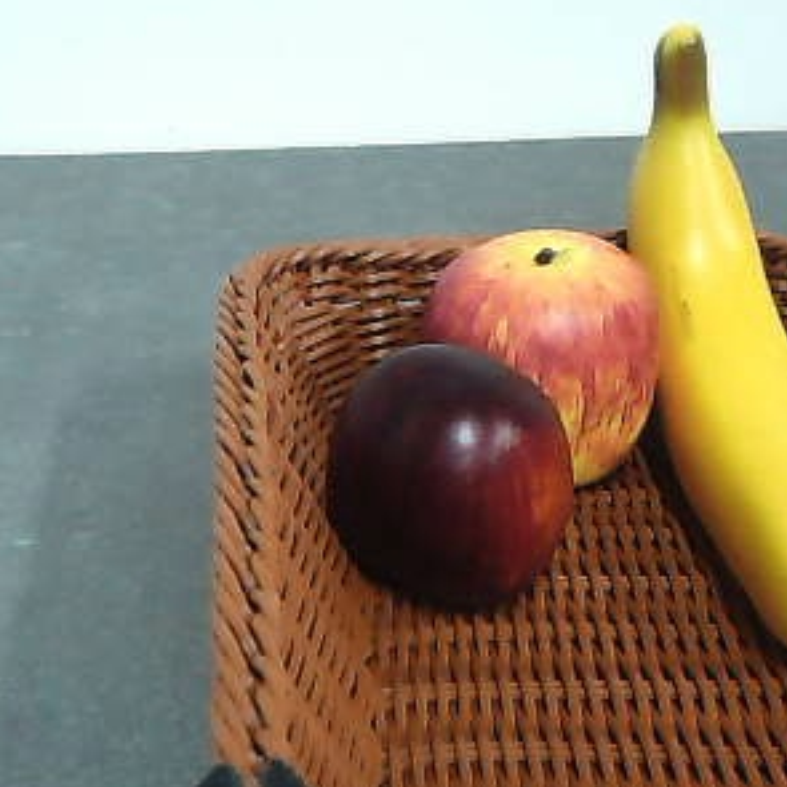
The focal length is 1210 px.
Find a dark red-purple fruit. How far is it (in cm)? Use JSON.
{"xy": [449, 460], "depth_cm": 29.3}
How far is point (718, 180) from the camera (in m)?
0.357
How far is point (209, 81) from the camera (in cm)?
67.9
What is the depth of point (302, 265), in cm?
39.3
